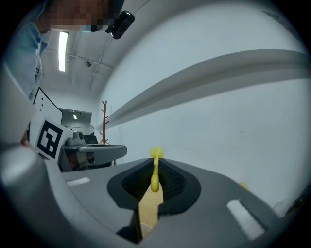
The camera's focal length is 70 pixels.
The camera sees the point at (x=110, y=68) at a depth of 1612 millimetres.
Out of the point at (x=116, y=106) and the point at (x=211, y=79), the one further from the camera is the point at (x=116, y=106).
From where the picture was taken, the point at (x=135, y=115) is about 881 millimetres away.
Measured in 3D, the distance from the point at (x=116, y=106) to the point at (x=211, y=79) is 1082 millimetres.
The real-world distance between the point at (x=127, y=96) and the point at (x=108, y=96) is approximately 995 millimetres.
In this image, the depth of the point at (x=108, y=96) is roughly 1382 millimetres.
